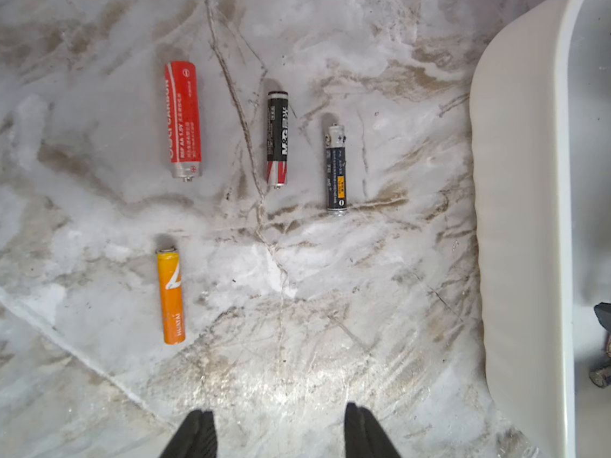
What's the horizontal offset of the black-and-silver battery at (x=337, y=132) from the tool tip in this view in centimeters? 2.7 cm to the right
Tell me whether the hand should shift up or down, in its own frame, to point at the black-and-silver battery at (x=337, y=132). up
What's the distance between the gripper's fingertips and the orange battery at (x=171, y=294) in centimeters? approximately 9.5 cm
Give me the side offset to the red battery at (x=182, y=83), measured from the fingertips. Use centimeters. 4.4 cm to the left
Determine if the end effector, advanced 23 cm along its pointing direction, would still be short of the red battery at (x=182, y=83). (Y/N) N
